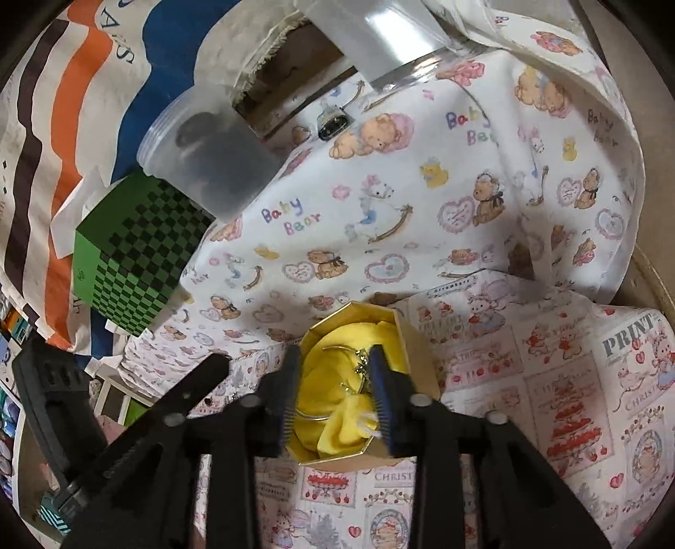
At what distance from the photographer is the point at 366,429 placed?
0.12m

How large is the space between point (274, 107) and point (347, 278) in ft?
0.61

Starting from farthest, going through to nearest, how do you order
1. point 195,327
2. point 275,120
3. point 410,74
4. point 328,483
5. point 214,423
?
point 195,327 > point 275,120 > point 328,483 > point 410,74 > point 214,423

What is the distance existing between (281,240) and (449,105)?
0.14 metres

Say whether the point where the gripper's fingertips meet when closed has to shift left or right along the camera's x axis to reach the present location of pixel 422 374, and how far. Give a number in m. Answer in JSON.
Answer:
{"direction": "right", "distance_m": 0.049}

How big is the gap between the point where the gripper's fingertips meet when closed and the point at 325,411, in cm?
7.6

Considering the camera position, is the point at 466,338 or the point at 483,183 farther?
the point at 466,338

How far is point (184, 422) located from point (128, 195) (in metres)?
0.28

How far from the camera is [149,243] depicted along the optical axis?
8.69 inches

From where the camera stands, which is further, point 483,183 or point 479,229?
point 479,229

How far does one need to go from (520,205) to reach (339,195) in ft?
0.38

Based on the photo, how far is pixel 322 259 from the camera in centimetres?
19.9

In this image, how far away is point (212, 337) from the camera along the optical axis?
0.31 meters

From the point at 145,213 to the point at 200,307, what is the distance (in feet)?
0.42

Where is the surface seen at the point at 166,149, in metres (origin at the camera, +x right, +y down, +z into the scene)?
(-0.129, -0.103, 0.145)

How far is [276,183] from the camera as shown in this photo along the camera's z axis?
0.527 feet

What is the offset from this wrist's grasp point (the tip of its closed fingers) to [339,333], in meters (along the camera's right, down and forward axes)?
(0.002, 0.002, 0.077)

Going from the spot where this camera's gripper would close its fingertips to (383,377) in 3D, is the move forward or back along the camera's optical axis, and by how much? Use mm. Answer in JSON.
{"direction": "back", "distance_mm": 36}

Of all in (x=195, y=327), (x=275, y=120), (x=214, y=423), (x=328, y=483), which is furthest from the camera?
(x=195, y=327)

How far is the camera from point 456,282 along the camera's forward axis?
7.88 inches

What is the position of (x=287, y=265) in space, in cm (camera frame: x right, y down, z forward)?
(-4.0, -1.6, 20.8)

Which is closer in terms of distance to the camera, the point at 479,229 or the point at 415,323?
the point at 479,229

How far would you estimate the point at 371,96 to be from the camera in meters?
0.14

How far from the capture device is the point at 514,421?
0.358ft

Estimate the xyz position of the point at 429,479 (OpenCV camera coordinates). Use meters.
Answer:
(0.022, 0.046, 0.046)

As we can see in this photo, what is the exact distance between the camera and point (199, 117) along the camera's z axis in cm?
13.9

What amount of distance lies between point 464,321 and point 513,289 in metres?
0.05
